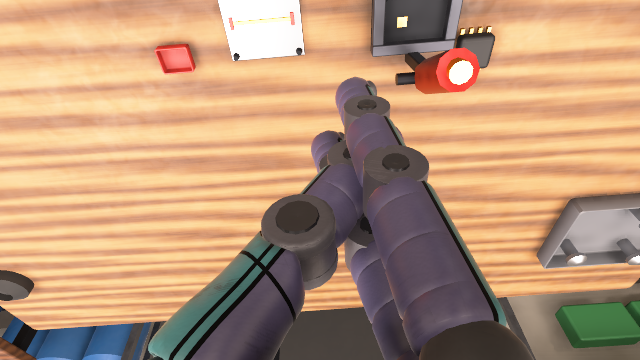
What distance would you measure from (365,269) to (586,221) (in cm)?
115.7

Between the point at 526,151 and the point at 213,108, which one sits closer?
the point at 213,108

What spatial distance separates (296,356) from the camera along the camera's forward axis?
101.29 inches

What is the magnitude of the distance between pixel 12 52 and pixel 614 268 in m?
1.678

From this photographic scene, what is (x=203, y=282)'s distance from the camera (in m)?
1.103

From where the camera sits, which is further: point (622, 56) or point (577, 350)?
point (577, 350)

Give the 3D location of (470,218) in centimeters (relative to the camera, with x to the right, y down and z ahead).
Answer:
(40.9, 10.5, 93.8)

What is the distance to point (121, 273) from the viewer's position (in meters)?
1.051

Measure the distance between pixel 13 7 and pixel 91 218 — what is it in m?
0.510

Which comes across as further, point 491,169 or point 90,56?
point 491,169

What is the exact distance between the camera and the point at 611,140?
772 mm

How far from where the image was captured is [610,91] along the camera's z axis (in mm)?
687

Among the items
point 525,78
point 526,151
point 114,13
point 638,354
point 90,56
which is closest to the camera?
point 114,13

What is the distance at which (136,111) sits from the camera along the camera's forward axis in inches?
26.65

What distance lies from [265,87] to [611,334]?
9.755ft

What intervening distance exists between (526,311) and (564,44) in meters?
2.851

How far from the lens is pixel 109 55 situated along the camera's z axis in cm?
60.1

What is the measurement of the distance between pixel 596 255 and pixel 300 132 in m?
0.997

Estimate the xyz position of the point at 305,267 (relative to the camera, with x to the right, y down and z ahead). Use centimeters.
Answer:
(-0.3, 1.6, 6.1)

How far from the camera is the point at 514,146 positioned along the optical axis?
2.537 feet

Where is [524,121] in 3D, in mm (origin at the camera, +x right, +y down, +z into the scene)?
(432, -124, 728)

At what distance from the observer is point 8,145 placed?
0.719 m

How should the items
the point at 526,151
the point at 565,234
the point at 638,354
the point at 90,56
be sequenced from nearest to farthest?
1. the point at 90,56
2. the point at 526,151
3. the point at 565,234
4. the point at 638,354
